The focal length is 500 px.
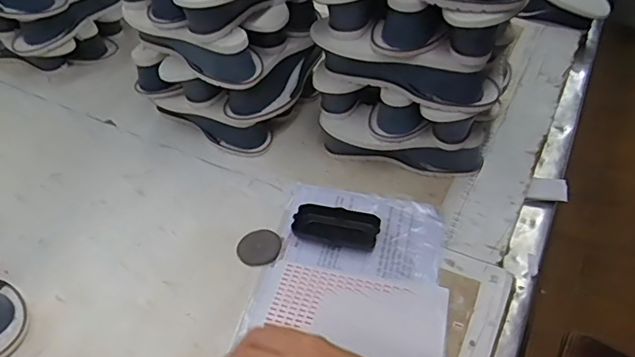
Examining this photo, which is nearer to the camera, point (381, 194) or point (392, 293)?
point (392, 293)

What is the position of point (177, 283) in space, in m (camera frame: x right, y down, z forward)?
(-0.176, 0.132, 0.624)

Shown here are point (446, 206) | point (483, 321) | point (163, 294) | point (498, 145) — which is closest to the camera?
point (483, 321)

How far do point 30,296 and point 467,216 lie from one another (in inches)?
22.39

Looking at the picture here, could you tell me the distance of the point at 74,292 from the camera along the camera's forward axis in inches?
24.42

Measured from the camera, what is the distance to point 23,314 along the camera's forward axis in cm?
58.5

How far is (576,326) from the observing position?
1416 millimetres

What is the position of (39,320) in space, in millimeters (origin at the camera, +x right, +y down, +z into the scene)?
(-333, 170, 595)

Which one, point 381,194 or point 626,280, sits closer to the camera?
point 381,194

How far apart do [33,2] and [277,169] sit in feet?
1.80

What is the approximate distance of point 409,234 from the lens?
0.65 m

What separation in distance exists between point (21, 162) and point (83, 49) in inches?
11.94

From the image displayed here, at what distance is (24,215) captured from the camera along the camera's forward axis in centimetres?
71.6

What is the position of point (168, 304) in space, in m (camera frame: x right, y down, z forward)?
(-0.180, 0.152, 0.602)

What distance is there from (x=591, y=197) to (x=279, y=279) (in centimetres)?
159.0

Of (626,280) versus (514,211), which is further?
(626,280)

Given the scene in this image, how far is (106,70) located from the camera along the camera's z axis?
972mm

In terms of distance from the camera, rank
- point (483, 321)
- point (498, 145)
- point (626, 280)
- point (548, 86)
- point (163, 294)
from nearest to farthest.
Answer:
point (483, 321)
point (163, 294)
point (498, 145)
point (548, 86)
point (626, 280)

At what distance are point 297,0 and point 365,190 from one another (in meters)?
0.30

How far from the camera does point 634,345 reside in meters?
1.40

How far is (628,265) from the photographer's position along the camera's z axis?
5.100 feet

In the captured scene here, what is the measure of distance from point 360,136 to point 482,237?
215 mm

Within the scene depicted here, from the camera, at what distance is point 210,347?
555mm
